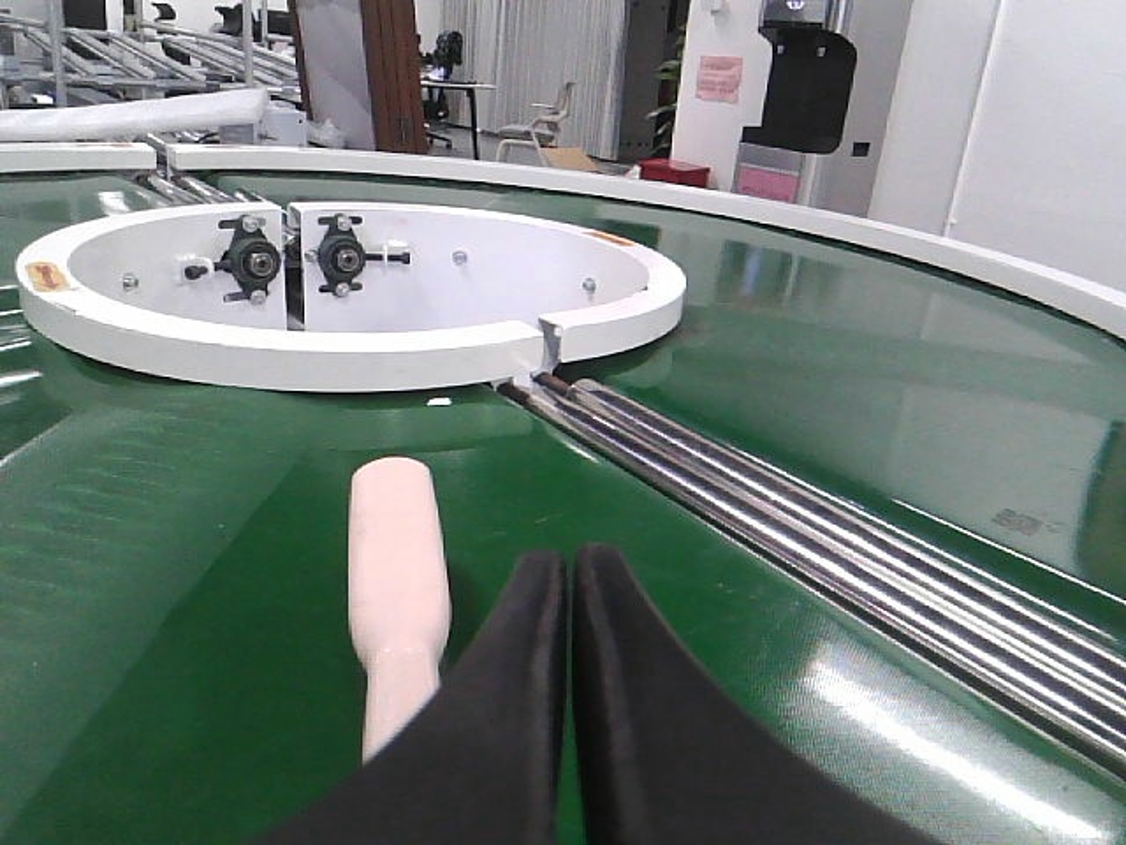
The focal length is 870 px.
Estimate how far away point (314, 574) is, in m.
0.43
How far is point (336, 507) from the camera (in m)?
0.49
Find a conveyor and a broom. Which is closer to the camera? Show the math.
Conveyor: pixel (475, 365), depth ≈ 66.7 cm
Broom: pixel (398, 571), depth ≈ 34.3 cm
Comparison: 34.3 < 66.7
Closer to the camera: broom
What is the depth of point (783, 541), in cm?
50.4
